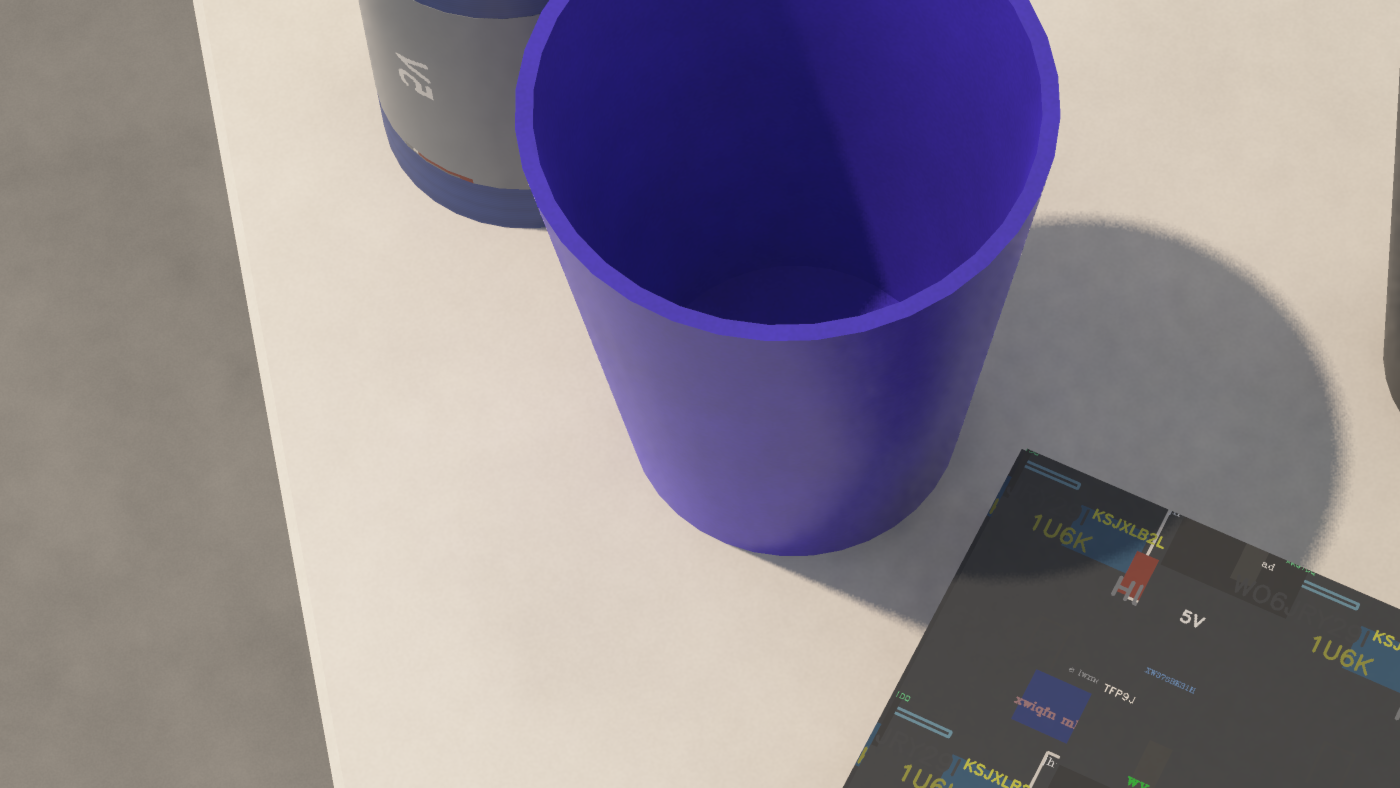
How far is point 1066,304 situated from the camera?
740 millimetres

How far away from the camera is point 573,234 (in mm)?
626

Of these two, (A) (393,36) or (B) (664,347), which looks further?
(A) (393,36)

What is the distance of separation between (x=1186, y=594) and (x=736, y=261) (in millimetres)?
118

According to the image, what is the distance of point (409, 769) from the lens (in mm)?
699

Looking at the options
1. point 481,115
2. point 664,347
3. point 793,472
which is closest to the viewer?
point 664,347

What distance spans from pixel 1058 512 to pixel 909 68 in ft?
0.274

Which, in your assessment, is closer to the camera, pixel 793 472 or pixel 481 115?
pixel 793 472

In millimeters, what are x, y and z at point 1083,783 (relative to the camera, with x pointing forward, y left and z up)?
(657, -66, -67)

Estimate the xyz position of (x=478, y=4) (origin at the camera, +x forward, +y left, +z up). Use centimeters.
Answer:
(68.3, 4.0, 6.9)

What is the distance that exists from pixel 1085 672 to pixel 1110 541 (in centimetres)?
2.6

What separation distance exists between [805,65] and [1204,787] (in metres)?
0.148

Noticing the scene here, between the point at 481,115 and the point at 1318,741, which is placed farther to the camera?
the point at 481,115

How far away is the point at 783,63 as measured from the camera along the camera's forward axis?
0.693 meters

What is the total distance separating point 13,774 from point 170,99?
284mm

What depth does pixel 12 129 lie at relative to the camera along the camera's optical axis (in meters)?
1.484

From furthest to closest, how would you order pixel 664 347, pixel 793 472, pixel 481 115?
pixel 481 115 > pixel 793 472 > pixel 664 347

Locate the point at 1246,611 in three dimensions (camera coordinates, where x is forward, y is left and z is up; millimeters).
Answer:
(671, -96, -38)

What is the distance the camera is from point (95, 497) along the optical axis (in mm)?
1407

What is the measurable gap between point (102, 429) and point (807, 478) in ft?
2.564

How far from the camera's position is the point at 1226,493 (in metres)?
0.720

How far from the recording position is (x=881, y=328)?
61.7 cm

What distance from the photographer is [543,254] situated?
0.749 m
